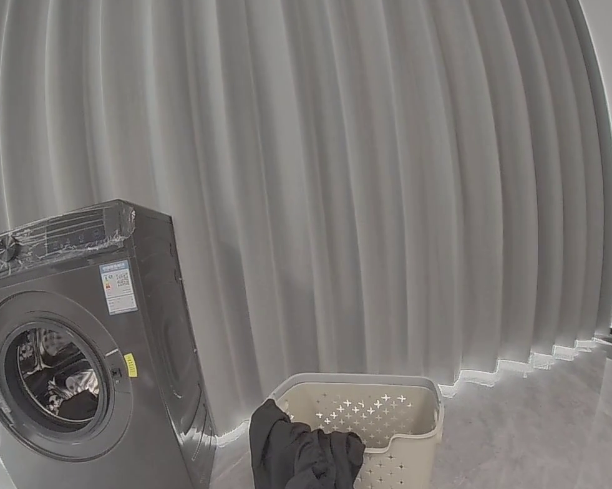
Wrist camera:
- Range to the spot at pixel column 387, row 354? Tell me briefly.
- Looking through the camera, the spot at pixel column 387, row 354 is about 122.1cm away.
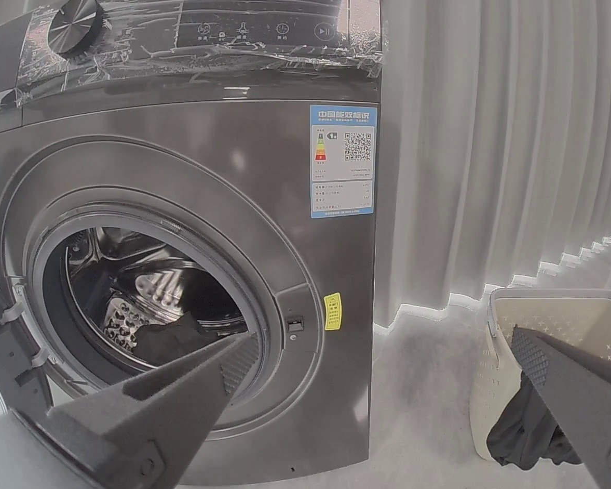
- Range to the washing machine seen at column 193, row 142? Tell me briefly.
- Looking through the camera, the washing machine seen at column 193, row 142 is about 23.3cm away.
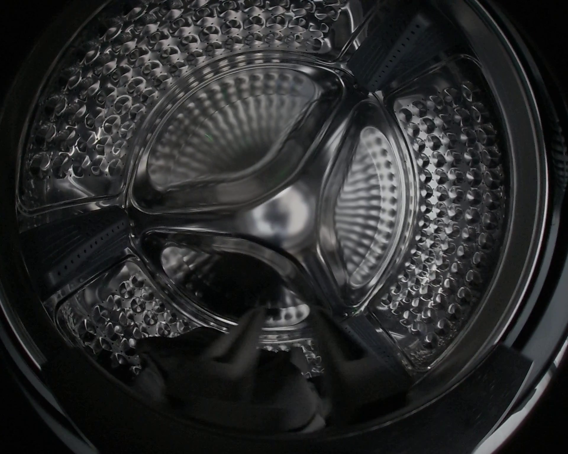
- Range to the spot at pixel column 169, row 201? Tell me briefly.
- Looking through the camera, the spot at pixel column 169, row 201 is about 19.2cm away.
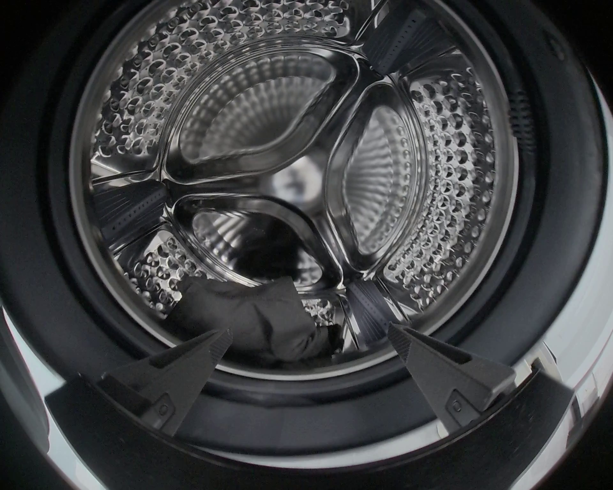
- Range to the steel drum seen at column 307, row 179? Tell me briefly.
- Looking through the camera, the steel drum seen at column 307, row 179 is about 24.3cm away.
